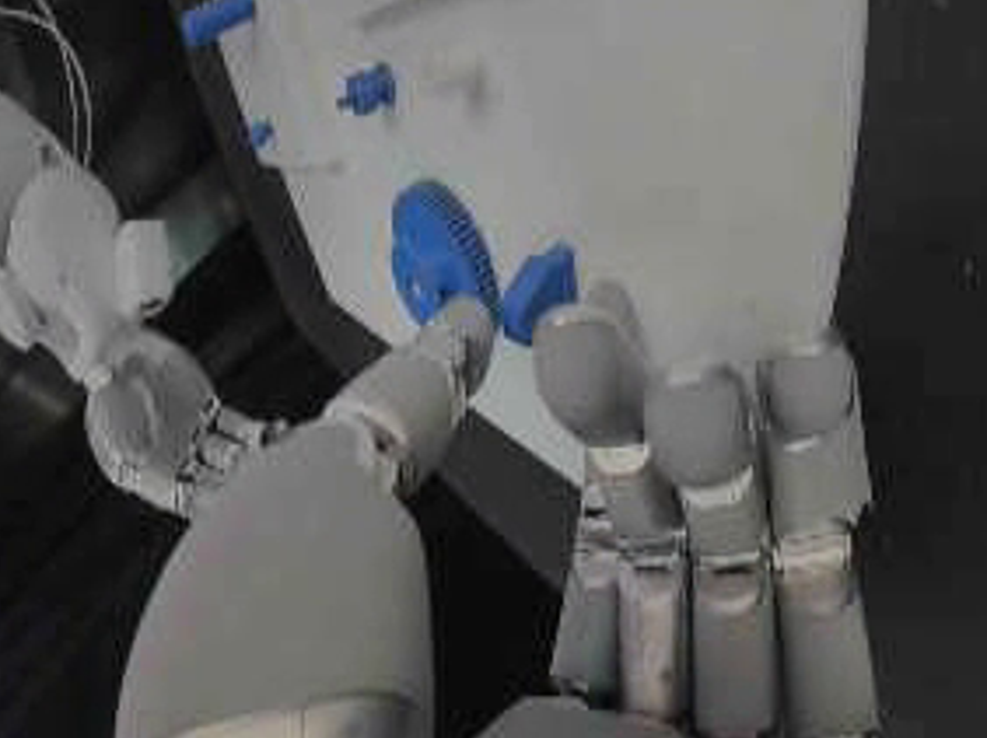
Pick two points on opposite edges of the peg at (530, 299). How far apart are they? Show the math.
True size ≈ 2.6 cm
Opposite edges: (506, 324), (573, 257)
Size in pixels = √((573 − 506)² + (324 − 257)²) = 95 px
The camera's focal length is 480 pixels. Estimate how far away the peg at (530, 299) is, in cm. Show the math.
Distance from the camera = focal length × true size / size in pixels = 480 × 2.6 / 95 = 13.1 cm
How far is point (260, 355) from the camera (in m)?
1.27
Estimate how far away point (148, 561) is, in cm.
86.6
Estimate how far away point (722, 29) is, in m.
0.08
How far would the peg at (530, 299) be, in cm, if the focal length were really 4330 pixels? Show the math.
Distance from the camera = focal length × true size / size in pixels = 4330 × 2.6 / 95 = 118.5 cm
